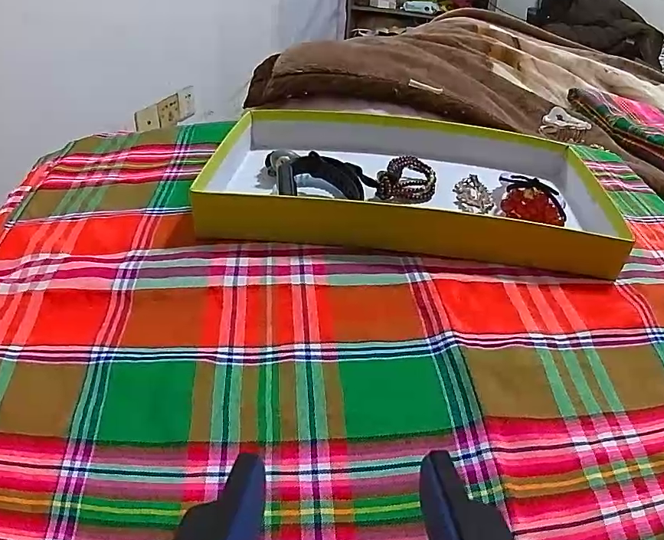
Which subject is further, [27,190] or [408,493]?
[27,190]

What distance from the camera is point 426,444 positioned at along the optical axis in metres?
0.18

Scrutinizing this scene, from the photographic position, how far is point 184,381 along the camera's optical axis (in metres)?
0.20

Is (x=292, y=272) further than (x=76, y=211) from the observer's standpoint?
No

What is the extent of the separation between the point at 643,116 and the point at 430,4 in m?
1.69

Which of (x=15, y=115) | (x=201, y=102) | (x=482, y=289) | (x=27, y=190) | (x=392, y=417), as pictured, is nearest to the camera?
(x=392, y=417)

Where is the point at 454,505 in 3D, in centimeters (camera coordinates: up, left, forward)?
(-4.9, -2.6, 8.8)

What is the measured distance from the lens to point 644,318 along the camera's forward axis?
24.2 cm

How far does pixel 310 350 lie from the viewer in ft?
0.71

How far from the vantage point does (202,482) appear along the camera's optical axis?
0.529 feet

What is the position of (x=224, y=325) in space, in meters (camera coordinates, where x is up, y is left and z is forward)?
(-0.026, 0.053, 0.228)

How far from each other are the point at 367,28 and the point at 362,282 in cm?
235.0

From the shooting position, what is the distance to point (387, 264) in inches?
10.56

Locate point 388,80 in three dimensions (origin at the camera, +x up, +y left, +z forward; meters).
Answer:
(0.228, -0.065, 0.527)

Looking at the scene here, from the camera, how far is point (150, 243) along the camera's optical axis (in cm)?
28.2

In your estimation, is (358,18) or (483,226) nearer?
(483,226)

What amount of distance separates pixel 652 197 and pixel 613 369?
263 mm

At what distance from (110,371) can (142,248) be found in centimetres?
9.9

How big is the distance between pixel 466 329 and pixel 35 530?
0.711ft

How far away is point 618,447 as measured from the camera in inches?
6.83

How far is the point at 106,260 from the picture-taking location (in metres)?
0.27

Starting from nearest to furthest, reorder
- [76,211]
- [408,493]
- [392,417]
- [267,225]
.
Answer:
[408,493] < [392,417] < [267,225] < [76,211]

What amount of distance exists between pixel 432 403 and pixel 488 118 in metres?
0.42
